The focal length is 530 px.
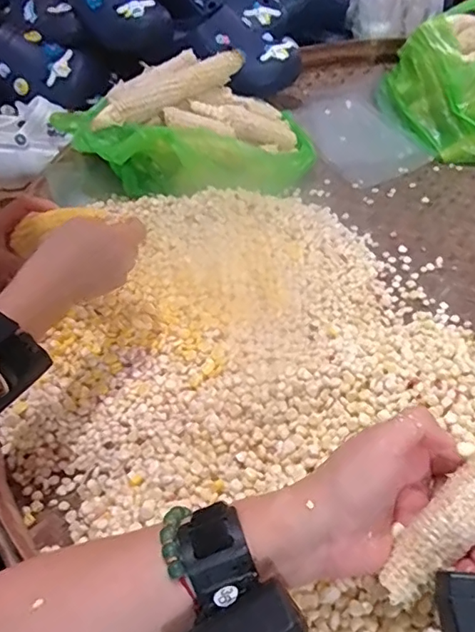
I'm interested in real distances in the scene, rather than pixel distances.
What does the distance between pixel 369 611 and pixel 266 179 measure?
627 mm

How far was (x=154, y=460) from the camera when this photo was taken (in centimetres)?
45.9

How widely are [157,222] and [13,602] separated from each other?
52.1 cm

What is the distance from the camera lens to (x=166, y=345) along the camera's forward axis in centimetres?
55.6

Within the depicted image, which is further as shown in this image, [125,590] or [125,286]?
[125,286]

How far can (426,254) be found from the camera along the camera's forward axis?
0.668 m

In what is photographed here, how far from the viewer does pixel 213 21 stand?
933 mm

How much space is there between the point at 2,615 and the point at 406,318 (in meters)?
0.463

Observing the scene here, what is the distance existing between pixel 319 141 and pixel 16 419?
676 millimetres

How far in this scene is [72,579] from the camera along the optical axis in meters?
0.294

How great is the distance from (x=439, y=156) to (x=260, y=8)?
0.409m

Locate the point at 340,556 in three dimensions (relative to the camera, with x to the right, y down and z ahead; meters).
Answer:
(0.058, 0.137, 0.290)

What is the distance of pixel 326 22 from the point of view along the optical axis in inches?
46.09

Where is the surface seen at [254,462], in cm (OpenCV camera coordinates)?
(1.4, 12.6, 44.6)

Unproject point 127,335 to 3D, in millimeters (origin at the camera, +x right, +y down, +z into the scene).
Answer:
(-115, 21, 566)

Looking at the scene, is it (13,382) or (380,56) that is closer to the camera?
(13,382)

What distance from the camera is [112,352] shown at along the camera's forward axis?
55.4cm

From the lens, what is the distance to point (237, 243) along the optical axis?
682 millimetres

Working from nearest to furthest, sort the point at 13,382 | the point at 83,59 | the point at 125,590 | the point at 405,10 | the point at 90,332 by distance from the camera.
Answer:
the point at 125,590 → the point at 13,382 → the point at 90,332 → the point at 83,59 → the point at 405,10

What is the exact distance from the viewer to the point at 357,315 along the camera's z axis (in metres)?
0.584

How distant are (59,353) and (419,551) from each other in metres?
0.398

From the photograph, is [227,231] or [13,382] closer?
[13,382]

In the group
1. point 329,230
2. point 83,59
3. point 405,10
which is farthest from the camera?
point 405,10
